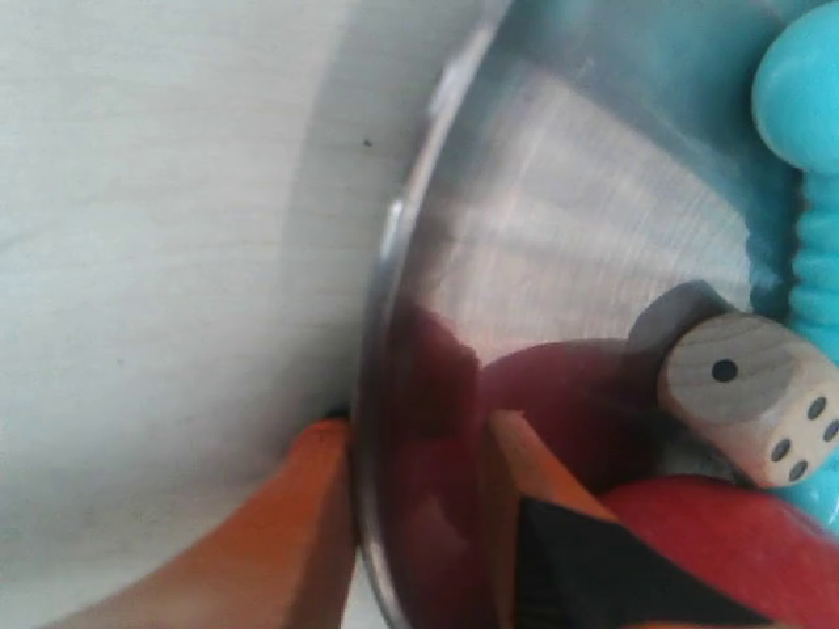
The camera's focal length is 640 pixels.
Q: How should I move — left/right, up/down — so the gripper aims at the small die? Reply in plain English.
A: 0.063 metres to the right and 0.009 metres up in the end effector's frame.
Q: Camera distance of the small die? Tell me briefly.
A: 0.127 metres from the camera.
